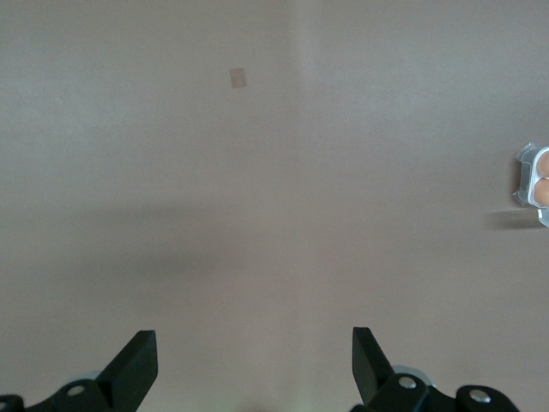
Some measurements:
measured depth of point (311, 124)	55.0 cm.
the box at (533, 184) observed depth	54.7 cm.
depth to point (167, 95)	53.7 cm.
